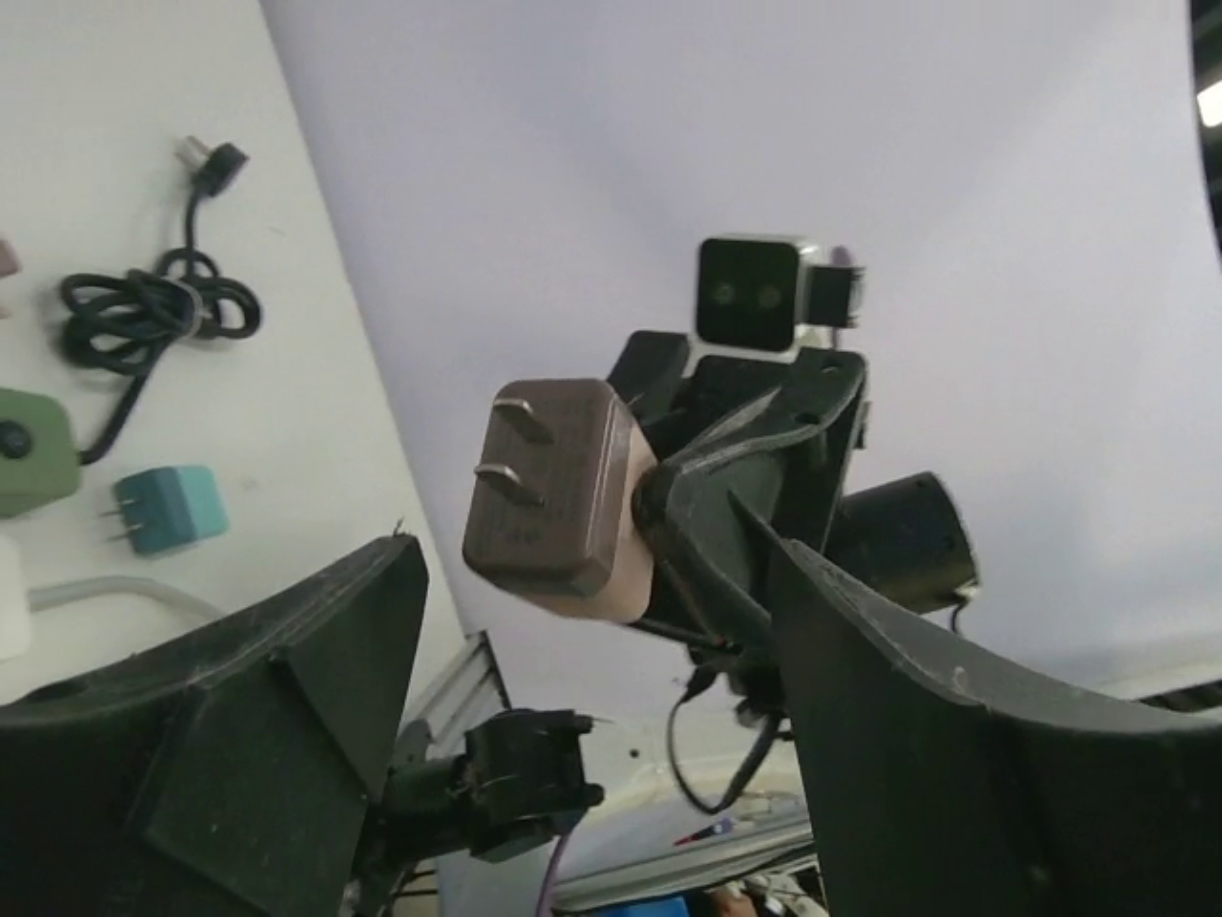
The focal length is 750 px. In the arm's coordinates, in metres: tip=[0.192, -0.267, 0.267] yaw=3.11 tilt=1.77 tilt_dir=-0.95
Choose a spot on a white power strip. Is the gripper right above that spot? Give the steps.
White power strip: pixel (14, 600)
Where the gripper would land: (596, 546)
Offset right in the image ~ -0.013 m
Offset up in the image ~ 0.111 m (measured parallel to the ground, though from here the point appears below the landing spot)
Image right, in the arm's axes = (cos(yaw), sin(yaw)) = (cos(3.11), sin(3.11)) = (-1.000, 0.032)
Image up, in the arm's axes = (-sin(yaw), cos(yaw)) = (-0.032, -1.000)
Move = offset right * image right + offset up * image up = -0.013 * (-1.000, 0.032) + 0.111 * (-0.032, -1.000) = (0.009, -0.111) m
New position = tip + move = (0.192, -0.267) + (0.009, -0.111) = (0.201, -0.378) m
Distance to move = sqrt(0.009**2 + (-0.111)**2) = 0.111 m
Lined up (within 0.02 m)? 0.111 >= 0.02, so no
